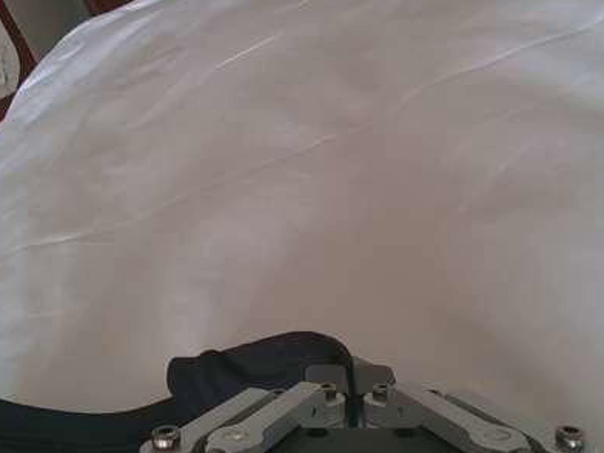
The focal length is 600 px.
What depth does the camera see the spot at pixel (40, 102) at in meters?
0.96

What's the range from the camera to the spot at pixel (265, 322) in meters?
0.34

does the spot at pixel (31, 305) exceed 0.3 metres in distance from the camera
Yes.

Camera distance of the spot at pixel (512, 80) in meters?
0.40

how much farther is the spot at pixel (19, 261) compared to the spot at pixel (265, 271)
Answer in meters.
0.16

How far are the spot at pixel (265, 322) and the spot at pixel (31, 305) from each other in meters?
0.23

